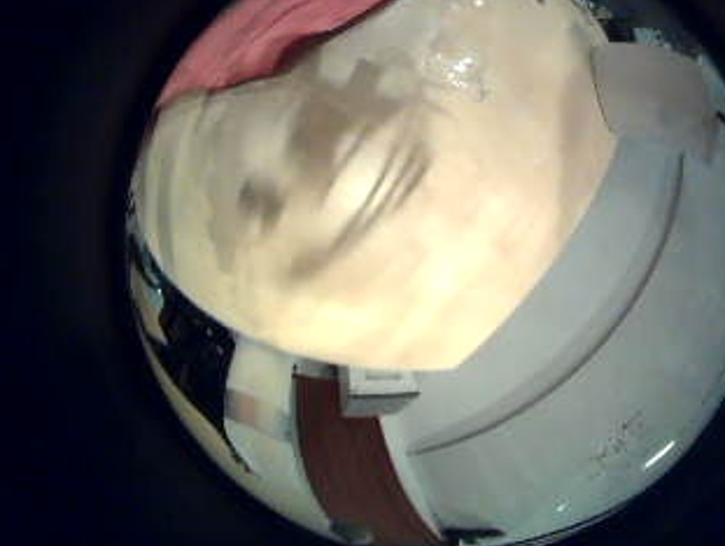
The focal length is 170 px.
Which sits in front relative to the camera, pixel <586, 320> or pixel <418, 166>?

Pixel <418, 166>

Find the distance between pixel <318, 201> and the camera.

0.132 m

How much farther than pixel <364, 288> is pixel <409, 341> from the camera?

0.062 m

Is pixel <465, 281> more distant from the camera than 0.1 m? (yes/no)

Yes

how far apart pixel <364, 288> and pixel <418, 166>

0.121 m

Depth estimate for pixel <315, 262>, please.

0.163 m

what's the real distance pixel <315, 262> to pixel <409, 341>

0.166 m

